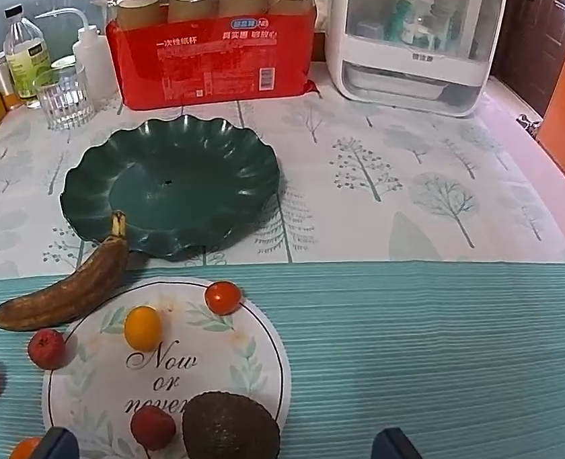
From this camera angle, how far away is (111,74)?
0.624 meters

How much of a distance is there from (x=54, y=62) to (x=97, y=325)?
56.4 centimetres

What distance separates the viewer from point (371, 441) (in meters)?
0.274

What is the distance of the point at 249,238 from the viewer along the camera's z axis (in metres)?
0.409

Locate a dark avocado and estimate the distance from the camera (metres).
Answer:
(229,437), 0.222 metres

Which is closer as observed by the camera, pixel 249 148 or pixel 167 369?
pixel 167 369

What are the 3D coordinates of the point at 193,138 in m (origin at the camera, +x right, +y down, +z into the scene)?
(-0.110, -0.120, 0.510)

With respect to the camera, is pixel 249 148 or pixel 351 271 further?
pixel 249 148

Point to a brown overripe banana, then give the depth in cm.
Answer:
(64, 292), 31.0 cm

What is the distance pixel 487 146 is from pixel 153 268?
20.88 inches

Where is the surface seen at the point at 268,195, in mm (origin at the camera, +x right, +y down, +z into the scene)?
(-14, -35, 420)

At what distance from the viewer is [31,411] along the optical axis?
262 mm

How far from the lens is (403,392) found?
11.94 inches

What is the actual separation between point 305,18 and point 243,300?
416 millimetres

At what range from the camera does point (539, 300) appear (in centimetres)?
38.5

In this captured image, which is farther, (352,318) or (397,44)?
(397,44)

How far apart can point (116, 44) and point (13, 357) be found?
16.80 inches

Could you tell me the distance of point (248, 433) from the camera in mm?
224

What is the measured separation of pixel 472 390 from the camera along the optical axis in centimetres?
30.7

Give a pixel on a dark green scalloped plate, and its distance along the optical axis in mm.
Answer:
[196,185], 454 mm

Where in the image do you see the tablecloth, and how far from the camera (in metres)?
[458, 339], 0.343 metres
